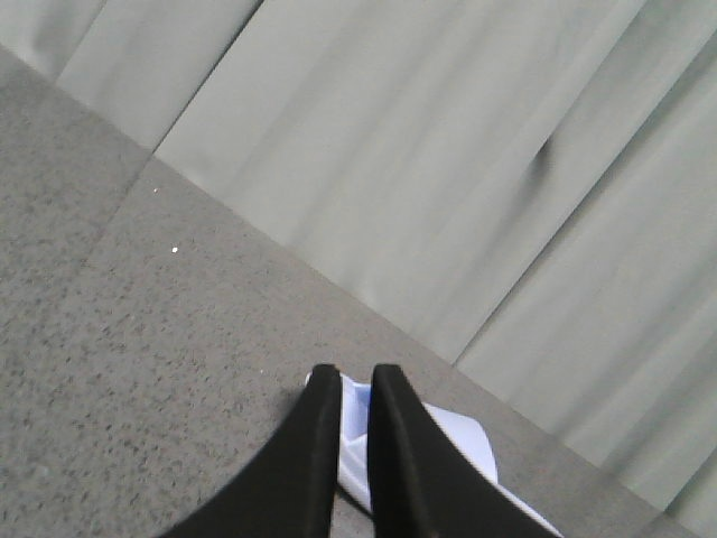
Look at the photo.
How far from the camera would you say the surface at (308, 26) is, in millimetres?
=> 583mm
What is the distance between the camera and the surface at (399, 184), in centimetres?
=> 64.6cm
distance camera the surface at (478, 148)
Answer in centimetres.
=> 63.5cm
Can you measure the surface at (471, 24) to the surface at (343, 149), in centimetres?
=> 19.1cm
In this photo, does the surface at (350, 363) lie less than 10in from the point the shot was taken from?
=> no
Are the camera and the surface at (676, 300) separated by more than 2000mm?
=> no
